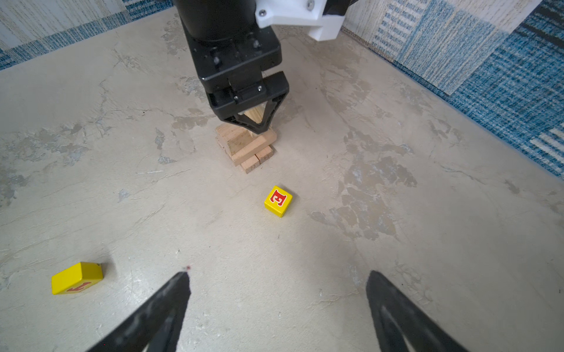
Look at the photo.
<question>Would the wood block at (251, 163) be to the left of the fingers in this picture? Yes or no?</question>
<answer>yes</answer>
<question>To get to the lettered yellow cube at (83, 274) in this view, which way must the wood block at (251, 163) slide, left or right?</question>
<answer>left</answer>
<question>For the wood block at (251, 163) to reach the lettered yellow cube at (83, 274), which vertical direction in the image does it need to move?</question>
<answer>down</answer>
